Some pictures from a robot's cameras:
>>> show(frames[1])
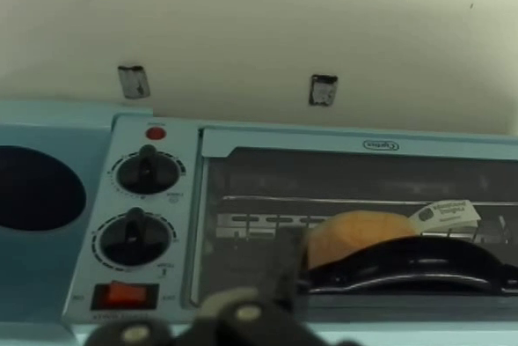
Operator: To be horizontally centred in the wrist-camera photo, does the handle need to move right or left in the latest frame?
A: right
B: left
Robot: B
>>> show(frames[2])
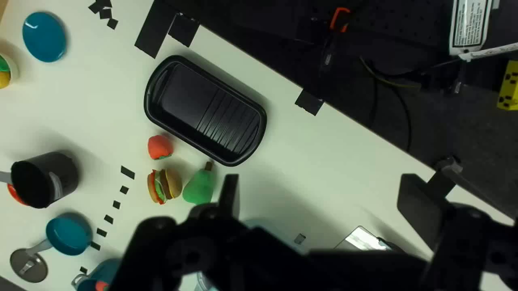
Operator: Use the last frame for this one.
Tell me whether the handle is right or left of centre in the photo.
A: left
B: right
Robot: A
